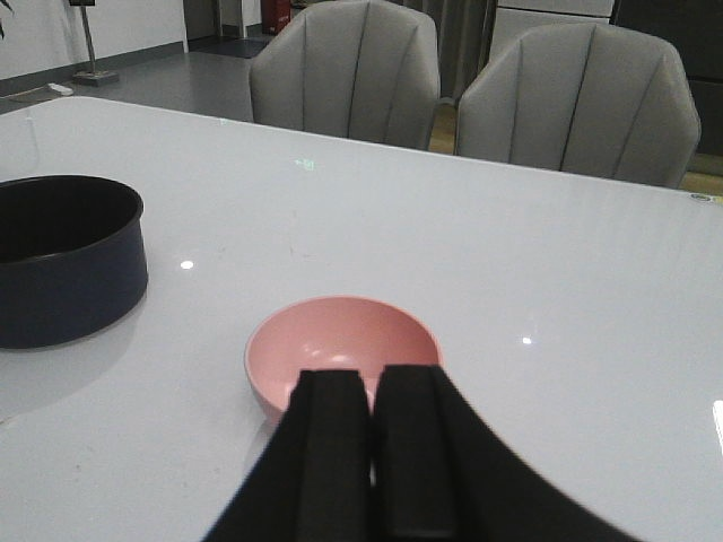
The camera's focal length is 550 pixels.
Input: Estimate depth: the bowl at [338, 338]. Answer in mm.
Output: I'd say 438mm.
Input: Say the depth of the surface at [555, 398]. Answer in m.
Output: I'd estimate 0.437m.
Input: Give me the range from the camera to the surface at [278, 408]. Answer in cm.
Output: Looks like 33.1cm.
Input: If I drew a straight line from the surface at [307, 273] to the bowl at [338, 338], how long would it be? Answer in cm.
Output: Close to 14.9cm.
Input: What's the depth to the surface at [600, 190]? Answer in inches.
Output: The camera is 31.9in from the surface at [600, 190].
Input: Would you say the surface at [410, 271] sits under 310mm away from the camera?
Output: No
